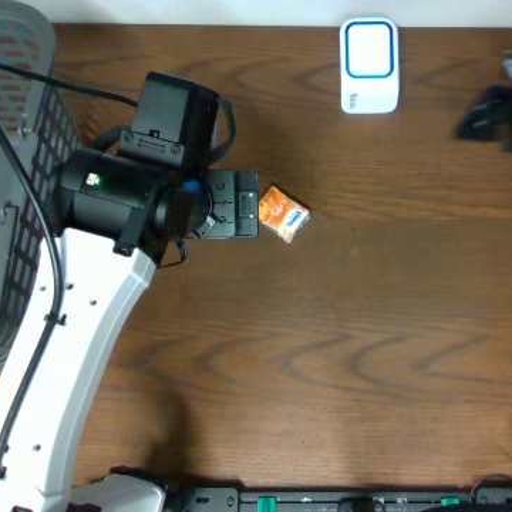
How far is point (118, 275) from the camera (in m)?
0.417
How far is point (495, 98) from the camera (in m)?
0.789
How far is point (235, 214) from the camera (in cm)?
60.8
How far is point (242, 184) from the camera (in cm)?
60.4
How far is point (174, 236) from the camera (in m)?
0.468
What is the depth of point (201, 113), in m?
0.503
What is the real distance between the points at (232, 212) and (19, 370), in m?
0.257
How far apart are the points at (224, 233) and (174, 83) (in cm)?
17.0
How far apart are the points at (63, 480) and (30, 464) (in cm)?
3.6
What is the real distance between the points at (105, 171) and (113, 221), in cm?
3.7
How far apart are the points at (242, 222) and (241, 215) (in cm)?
0.7
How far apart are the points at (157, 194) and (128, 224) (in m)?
0.027
